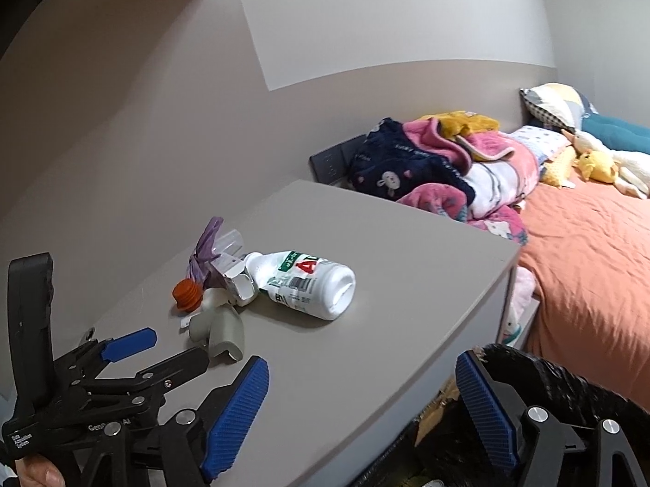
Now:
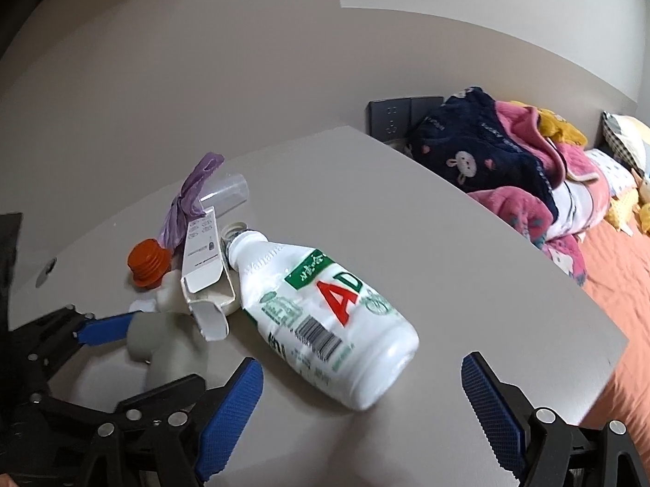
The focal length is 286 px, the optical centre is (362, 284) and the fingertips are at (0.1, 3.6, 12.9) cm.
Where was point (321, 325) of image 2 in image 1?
[300, 278]
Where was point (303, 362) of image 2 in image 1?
[295, 298]
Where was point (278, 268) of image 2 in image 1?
[273, 265]
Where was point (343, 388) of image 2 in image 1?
[317, 301]
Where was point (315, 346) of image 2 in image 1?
[299, 287]
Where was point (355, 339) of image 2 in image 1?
[317, 275]
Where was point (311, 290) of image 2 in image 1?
[293, 268]
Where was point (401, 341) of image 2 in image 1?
[339, 269]
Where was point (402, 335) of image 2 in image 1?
[340, 267]
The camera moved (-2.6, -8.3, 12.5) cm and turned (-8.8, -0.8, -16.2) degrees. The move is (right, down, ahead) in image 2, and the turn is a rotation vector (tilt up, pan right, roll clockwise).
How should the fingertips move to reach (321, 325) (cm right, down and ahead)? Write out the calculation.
Same point in image 1: (300, 278)
Lens distortion: small
Without the rotation = (300, 278) rotated by (8.8, 0.8, 16.2) degrees = (313, 217)
Parallax in y = 217 − 325 = -108 px
Pixels from centre = 217 − 284 = -67 px
Depth = (focal length × move down − pixels from centre × move ahead) ÷ parallax = (286 × (-8.3) − (-67) × 12.5) ÷ (-108) = (-2373.8 − (-837.5)) ÷ (-108) = -1536.3 ÷ (-108) = 14.2 cm
Right of the camera = (x − centre x) × depth ÷ focal length = (321 − 362) × 14.2 ÷ 286 = -2.0 cm
Down from the camera = (y − centre y) × depth ÷ focal length = (325 − 284) × 14.2 ÷ 286 = 2.0 cm
From the fingertips = (right, down, depth) − fingertips = (-2.0, 2.0, 14.2) − (0.1, 3.6, 12.9) = (-2.1, -1.6, 1.3) cm
Would closing now pinch that exact spot? no
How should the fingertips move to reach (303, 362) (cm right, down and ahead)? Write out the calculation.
Same point in image 1: (295, 298)
Lens distortion: small
Without the rotation = (295, 298) rotated by (8.8, 0.8, 16.2) degrees = (304, 236)
Parallax in y = 236 − 362 = -126 px
Pixels from centre = 236 − 284 = -48 px
Depth = (focal length × move down − pixels from centre × move ahead) ÷ parallax = (286 × (-8.3) − (-48) × 12.5) ÷ (-126) = (-2373.8 − (-600)) ÷ (-126) = -1773.8 ÷ (-126) = 14.1 cm
Right of the camera ≈ -3.0 cm
Down from the camera ≈ 4.0 cm
From the fingertips = (right, down, depth) − fingertips = (-3.0, 4.0, 14.1) − (0.1, 3.6, 12.9) = (-3.1, 0.4, 1.2) cm
Would closing now pinch that exact spot? maybe
